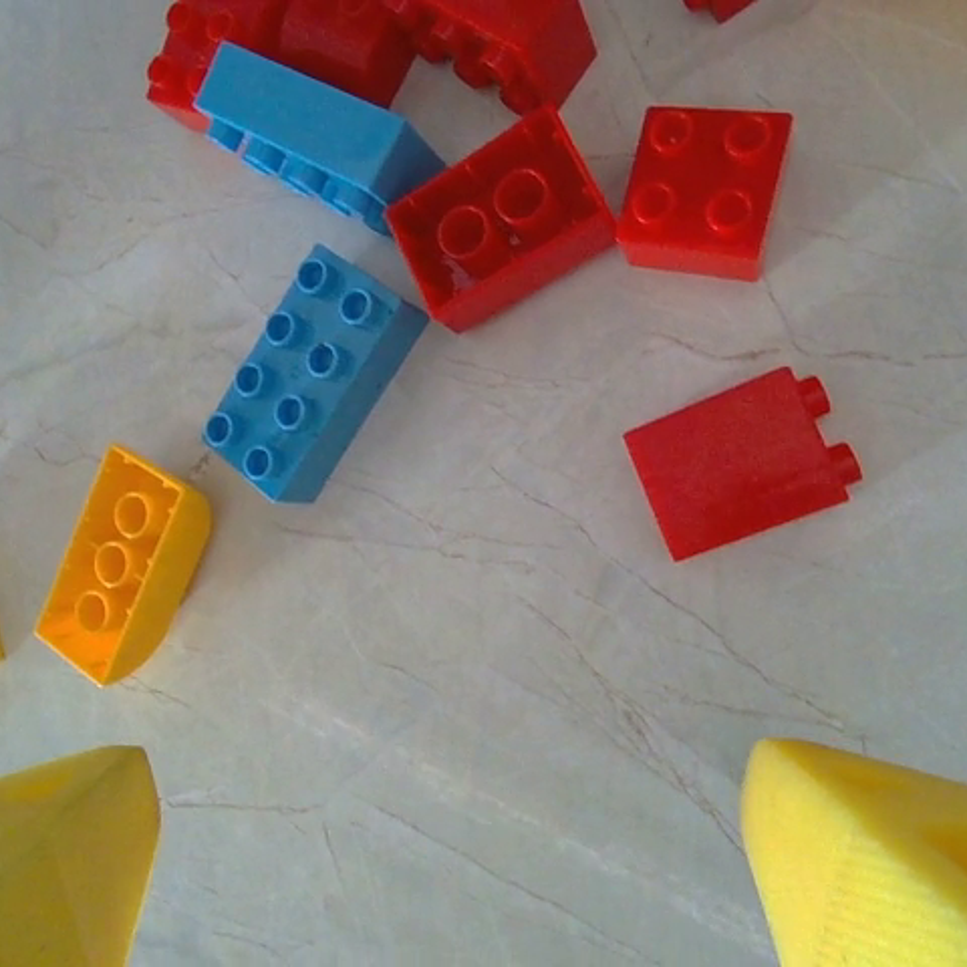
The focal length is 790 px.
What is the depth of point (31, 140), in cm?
28.1
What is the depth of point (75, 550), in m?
0.23
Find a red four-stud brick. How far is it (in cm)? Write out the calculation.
Pixel: (702, 188)
Edges: (631, 171), (775, 204)
Span in pixels = sqrt((775 - 631)^2 + (204 - 171)^2) = 148 px
Real span ≈ 3.2 cm
Distance from the camera = focal length * real span / span in pixels = 790 * 3.2 / 148 = 17.1 cm
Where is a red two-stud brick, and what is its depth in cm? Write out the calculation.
Pixel: (498, 216)
Edges: (411, 272), (589, 170)
Span in pixels = sqrt((589 - 411)^2 + (272 - 170)^2) = 205 px
Real span ≈ 4.8 cm
Distance from the camera = focal length * real span / span in pixels = 790 * 4.8 / 205 = 18.5 cm
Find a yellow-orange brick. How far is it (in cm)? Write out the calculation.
Pixel: (121, 565)
Edges: (81, 671), (166, 475)
Span in pixels = sqrt((166 - 81)^2 + (671 - 475)^2) = 214 px
Real span ≈ 6.4 cm
Distance from the camera = focal length * real span / span in pixels = 790 * 6.4 / 214 = 23.6 cm
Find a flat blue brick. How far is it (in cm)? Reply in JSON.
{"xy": [315, 373], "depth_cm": 20.2}
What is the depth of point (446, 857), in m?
0.21
